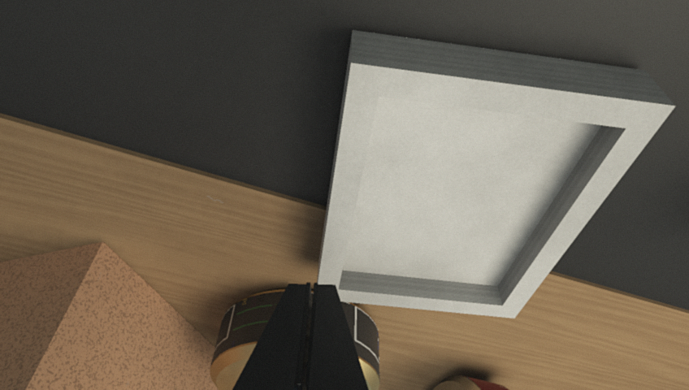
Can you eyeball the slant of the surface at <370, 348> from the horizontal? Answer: 90 degrees.
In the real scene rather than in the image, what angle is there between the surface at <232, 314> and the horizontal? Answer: 90 degrees.
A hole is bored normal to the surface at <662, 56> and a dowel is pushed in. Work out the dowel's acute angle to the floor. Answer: 90 degrees.
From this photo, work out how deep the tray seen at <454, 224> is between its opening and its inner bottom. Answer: 1 centimetre.
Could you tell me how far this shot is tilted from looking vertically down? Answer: 45 degrees.
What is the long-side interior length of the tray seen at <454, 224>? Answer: 10 centimetres.
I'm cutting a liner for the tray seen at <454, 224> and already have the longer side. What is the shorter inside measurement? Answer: 7 centimetres.
